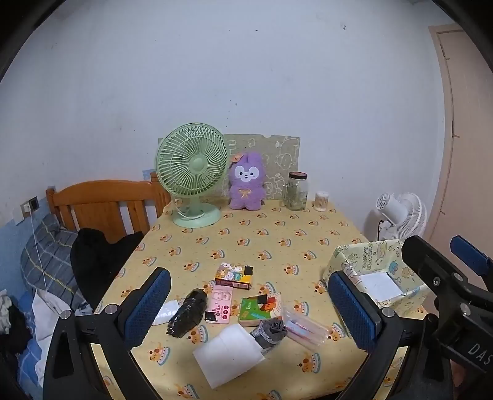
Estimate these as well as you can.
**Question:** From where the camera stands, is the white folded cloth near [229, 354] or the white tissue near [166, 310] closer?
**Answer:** The white folded cloth

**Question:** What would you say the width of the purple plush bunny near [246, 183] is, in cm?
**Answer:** 14.0 cm

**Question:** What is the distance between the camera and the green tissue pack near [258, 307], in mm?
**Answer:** 289 mm

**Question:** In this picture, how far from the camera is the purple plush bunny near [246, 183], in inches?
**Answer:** 27.3 in

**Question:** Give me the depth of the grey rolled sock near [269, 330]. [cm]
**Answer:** 22.5 cm

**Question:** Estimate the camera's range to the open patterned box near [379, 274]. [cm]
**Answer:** 36.8 cm

